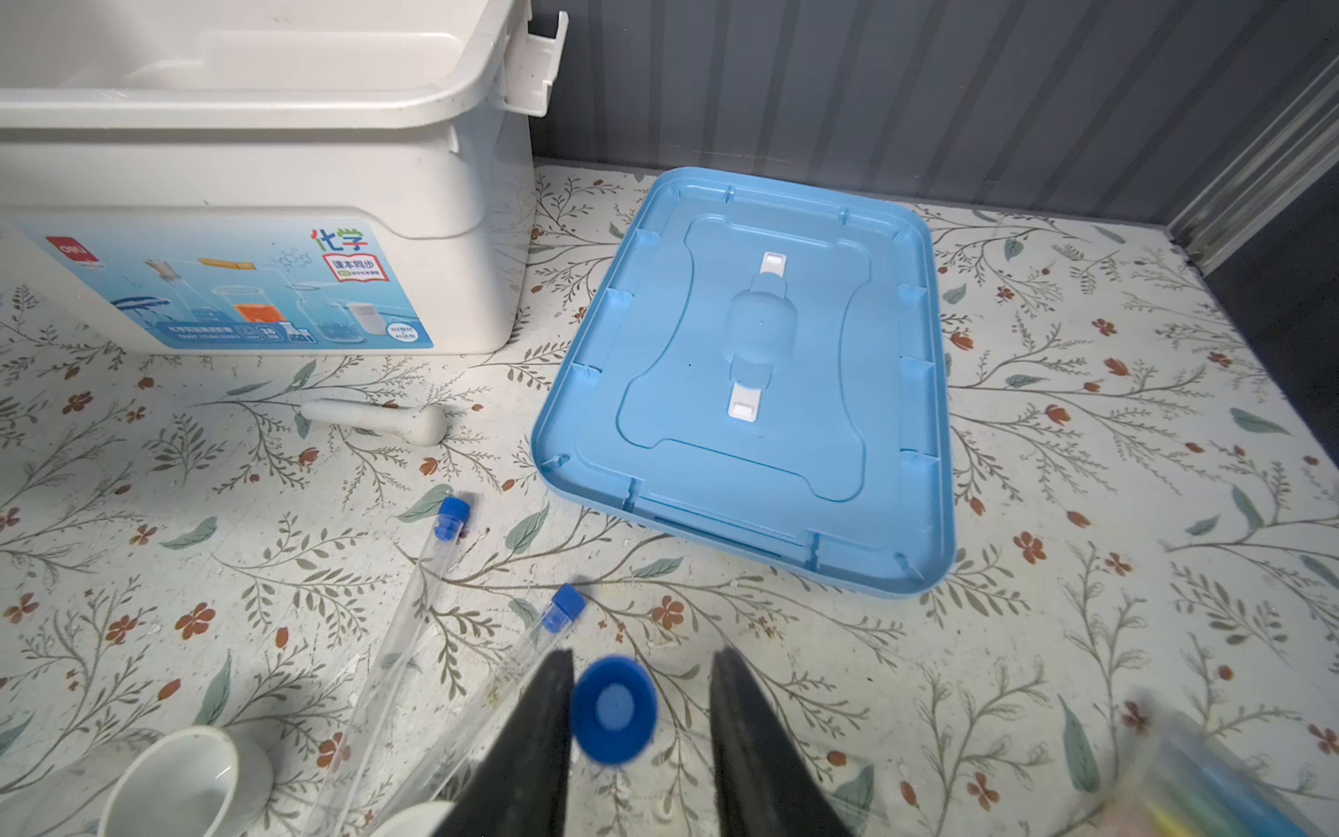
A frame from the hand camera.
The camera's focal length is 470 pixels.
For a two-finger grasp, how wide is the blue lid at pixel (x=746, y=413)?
25.4 centimeters.
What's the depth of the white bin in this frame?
21.8 centimeters.
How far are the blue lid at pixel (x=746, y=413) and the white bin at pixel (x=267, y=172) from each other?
27.8 centimeters.
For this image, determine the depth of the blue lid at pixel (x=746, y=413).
30.5 centimeters.
